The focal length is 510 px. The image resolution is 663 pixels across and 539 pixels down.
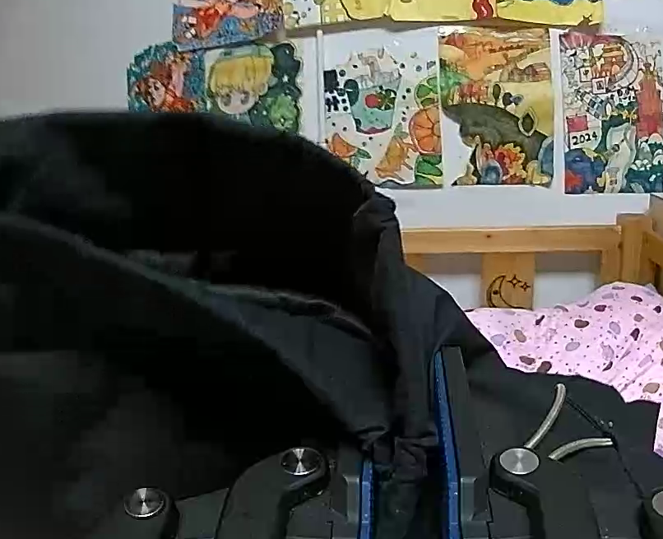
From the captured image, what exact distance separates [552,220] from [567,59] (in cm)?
37.3

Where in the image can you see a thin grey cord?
(549,420)

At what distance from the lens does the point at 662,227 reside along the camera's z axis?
2.907ft

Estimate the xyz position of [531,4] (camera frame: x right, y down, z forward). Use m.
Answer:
(0.431, -0.586, 0.949)

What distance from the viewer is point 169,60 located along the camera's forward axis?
118.2cm

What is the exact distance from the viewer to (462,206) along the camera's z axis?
1118 millimetres

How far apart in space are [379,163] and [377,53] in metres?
0.25

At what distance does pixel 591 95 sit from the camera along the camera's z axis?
97.9 cm

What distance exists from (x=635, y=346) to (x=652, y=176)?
71.4 centimetres

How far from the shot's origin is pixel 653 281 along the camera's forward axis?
0.93 meters

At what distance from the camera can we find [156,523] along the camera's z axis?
0.07 meters

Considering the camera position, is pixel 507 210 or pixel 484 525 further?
pixel 507 210

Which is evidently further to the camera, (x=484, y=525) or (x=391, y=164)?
(x=391, y=164)

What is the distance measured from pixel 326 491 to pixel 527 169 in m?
1.11

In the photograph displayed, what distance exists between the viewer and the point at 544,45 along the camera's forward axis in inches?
38.27

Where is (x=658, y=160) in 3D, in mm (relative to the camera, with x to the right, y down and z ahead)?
(752, -246, 981)

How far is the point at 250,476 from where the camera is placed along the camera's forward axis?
0.08 metres
